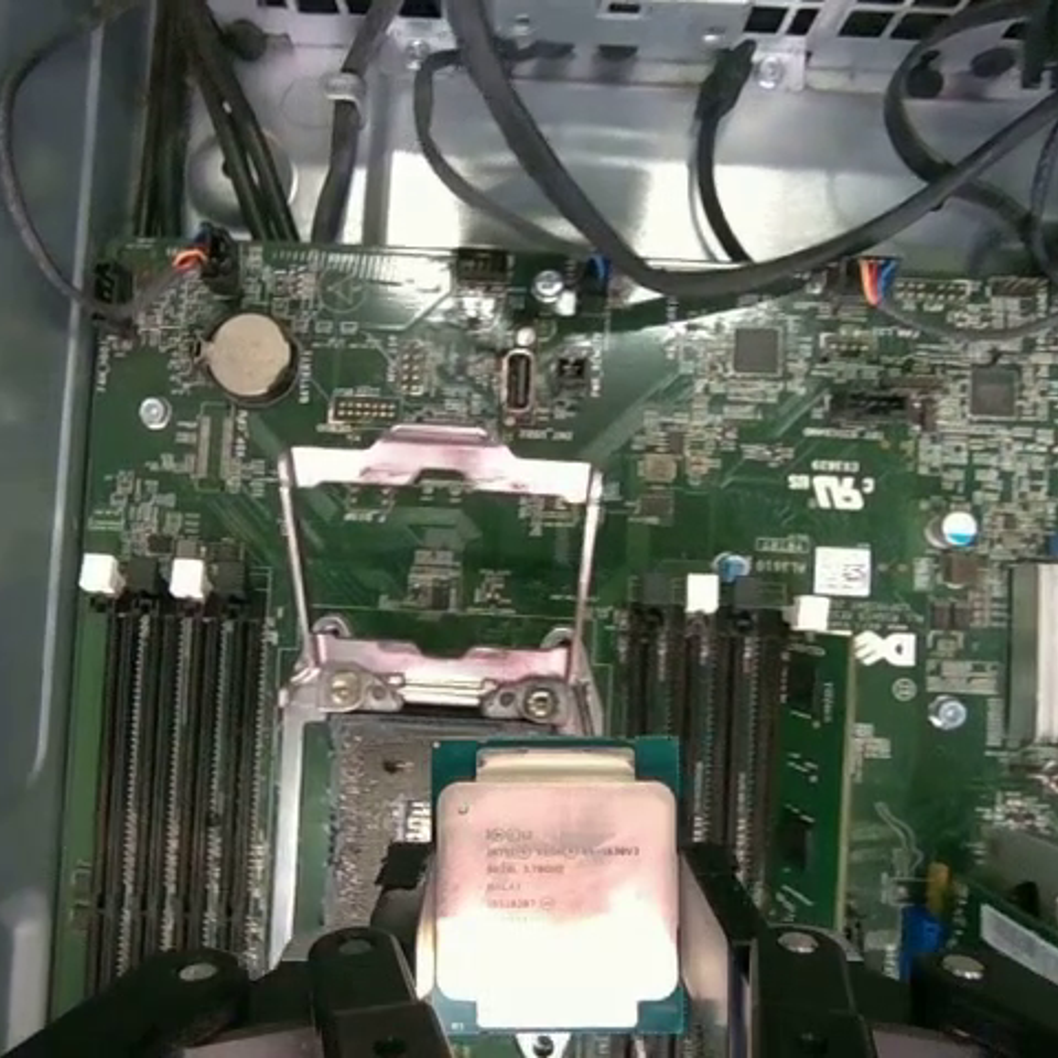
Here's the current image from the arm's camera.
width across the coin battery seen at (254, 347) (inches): 0.9
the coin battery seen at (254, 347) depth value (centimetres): 20.8
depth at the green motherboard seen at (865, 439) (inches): 8.3
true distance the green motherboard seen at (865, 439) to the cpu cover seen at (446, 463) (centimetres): 10.2
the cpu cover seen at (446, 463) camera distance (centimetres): 20.9
